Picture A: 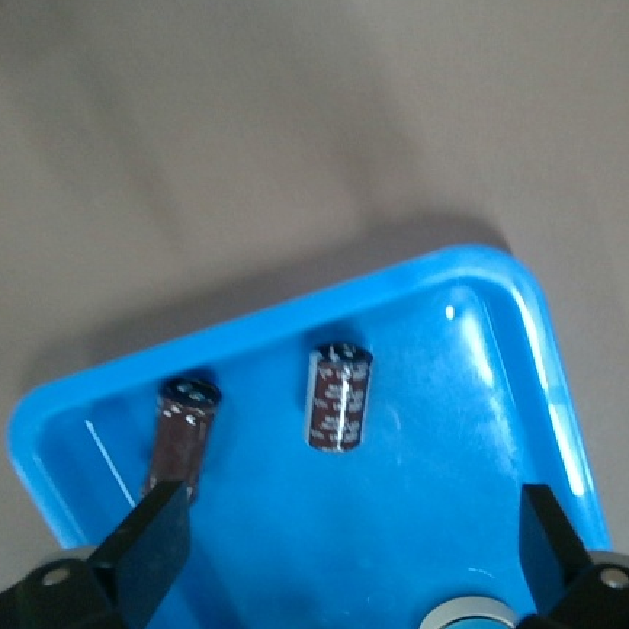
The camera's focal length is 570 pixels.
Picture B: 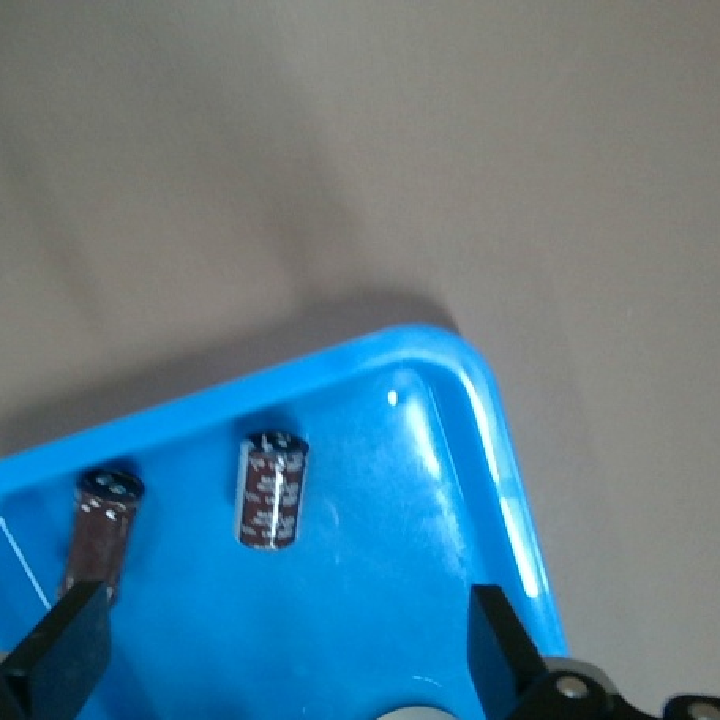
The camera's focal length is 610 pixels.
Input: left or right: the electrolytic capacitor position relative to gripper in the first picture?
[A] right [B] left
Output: B
